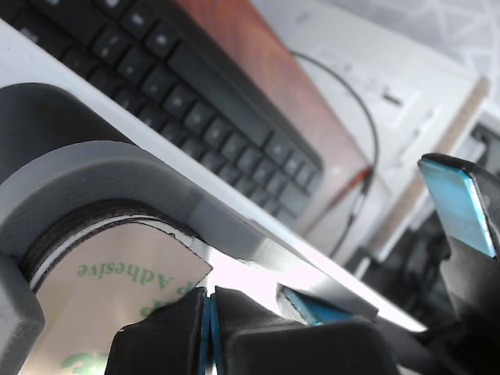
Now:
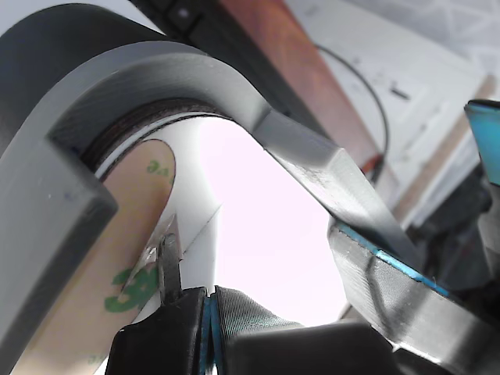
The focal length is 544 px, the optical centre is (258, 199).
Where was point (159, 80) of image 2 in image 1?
[84, 188]
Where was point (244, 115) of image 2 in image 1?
[175, 205]
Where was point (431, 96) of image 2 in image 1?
[424, 101]
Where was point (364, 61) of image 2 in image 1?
[356, 67]
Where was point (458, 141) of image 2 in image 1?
[452, 145]
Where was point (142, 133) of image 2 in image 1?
[69, 244]
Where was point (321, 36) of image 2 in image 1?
[312, 43]
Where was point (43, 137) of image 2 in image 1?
out of view
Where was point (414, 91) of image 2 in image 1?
[406, 96]
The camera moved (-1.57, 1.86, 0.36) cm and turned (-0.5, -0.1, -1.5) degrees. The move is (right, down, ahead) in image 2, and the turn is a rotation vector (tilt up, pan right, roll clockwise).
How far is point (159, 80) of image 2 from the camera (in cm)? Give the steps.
Match in image 1: (84, 188)
Lens distortion: too large to triangulate
Depth by eye ≈ 10.0 cm
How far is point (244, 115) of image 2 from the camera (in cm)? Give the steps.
Match in image 1: (175, 205)
Lens distortion: small
With the camera's turn undone = (175, 205) rotated by (0.5, 0.1, 1.5) degrees = (176, 198)
Shift in y = 198 - 115 = 83 px
Pixels from centre = 198 - 199 = -1 px
Depth = (focal length × move down - pixels from centre × move ahead) / shift = (544 × 1.86 - (-1) × 0.36) / 83 = (1011.84 - (-0.36)) / 83 = 1012.2 / 83 = 12.2 cm
